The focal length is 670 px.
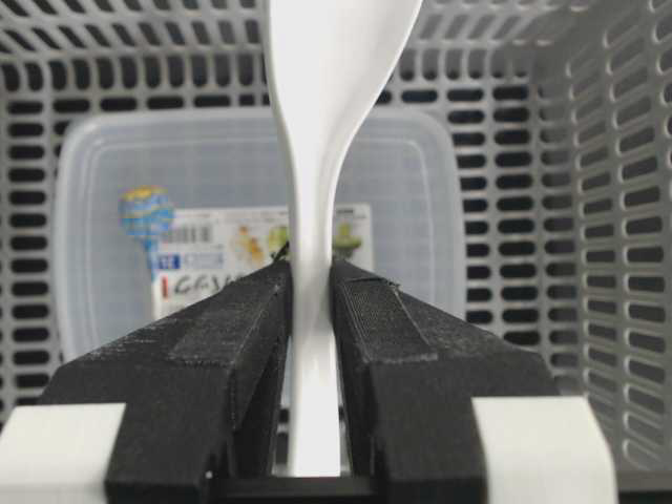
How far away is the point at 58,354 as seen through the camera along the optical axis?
1.365 feet

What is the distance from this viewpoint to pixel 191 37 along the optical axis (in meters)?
0.40

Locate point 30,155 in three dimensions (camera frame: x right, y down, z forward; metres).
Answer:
(-0.190, -0.059, 0.431)

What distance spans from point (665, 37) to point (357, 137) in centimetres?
16.7

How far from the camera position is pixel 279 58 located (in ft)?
0.56

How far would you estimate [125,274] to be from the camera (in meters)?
0.34

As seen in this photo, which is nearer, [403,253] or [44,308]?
[403,253]

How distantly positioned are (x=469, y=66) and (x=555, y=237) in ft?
0.42

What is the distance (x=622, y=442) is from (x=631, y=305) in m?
0.08

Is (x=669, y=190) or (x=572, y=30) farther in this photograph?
(x=572, y=30)

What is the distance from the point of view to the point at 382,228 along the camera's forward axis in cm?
35.2

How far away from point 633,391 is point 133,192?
0.29 metres

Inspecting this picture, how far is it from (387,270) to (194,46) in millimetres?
188

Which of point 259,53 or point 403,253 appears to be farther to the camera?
point 259,53

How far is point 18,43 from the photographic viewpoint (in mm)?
399

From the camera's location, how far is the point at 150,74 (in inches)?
17.10

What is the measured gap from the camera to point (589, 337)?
41.0cm

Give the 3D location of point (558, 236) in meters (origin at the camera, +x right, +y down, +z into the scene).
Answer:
(0.152, -0.007, 0.434)

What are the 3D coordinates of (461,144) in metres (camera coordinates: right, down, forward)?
(0.092, -0.069, 0.445)

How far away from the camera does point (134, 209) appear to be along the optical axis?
0.32m

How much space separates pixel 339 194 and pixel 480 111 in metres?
0.15
